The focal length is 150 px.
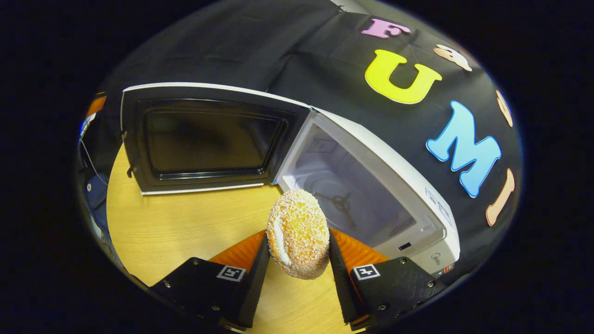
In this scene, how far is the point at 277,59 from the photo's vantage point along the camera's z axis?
26.45 inches

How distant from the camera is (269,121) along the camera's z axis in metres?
0.262

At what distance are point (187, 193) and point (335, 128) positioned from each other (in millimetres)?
351

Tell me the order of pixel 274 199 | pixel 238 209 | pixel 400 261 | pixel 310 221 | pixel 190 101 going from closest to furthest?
pixel 400 261, pixel 310 221, pixel 190 101, pixel 238 209, pixel 274 199

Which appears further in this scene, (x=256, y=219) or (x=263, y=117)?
(x=256, y=219)

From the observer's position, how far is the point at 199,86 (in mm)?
142

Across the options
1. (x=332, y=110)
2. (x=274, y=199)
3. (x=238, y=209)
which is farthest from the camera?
(x=332, y=110)

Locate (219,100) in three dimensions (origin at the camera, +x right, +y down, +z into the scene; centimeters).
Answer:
(-11.5, -11.8, 17.9)

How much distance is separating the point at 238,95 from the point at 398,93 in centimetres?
63.8

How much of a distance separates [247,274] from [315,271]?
0.064m

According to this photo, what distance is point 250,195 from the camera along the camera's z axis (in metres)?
0.352

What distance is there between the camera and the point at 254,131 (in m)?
0.266

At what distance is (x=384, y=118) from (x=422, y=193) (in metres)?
0.499

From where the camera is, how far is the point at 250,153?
0.310m

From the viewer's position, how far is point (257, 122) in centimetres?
25.0

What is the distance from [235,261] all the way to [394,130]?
669 millimetres

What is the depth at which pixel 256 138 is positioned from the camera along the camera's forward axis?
282mm

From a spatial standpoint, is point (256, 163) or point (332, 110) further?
point (332, 110)

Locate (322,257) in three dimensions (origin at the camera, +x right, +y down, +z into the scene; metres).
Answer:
(0.021, 0.083, 0.104)

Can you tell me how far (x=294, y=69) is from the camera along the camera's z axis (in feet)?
2.287

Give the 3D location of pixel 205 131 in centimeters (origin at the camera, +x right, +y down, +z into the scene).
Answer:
(-15.4, -7.4, 20.9)

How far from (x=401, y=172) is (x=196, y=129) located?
0.335 m
